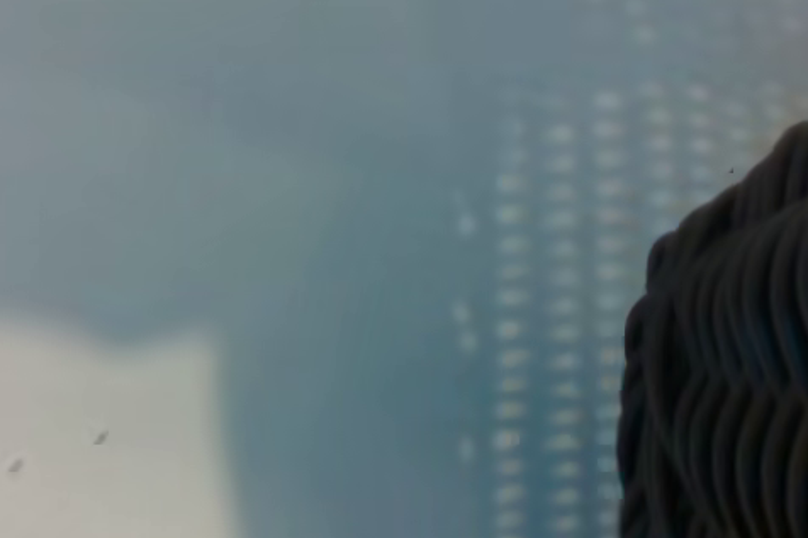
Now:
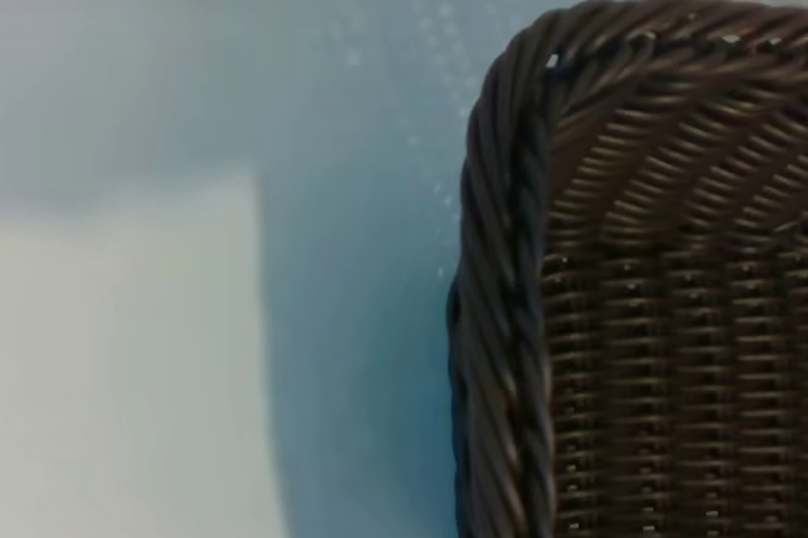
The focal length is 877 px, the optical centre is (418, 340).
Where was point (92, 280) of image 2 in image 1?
out of view
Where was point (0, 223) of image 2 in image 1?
out of view
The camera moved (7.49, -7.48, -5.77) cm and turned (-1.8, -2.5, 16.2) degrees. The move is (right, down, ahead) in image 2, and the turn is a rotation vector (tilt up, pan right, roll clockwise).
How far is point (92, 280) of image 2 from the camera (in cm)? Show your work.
Same point in image 1: out of view, so can't triangulate
Depth ≈ 20.2 cm
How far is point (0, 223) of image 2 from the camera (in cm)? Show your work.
Same point in image 1: out of view, so can't triangulate
Depth ≈ 19.6 cm
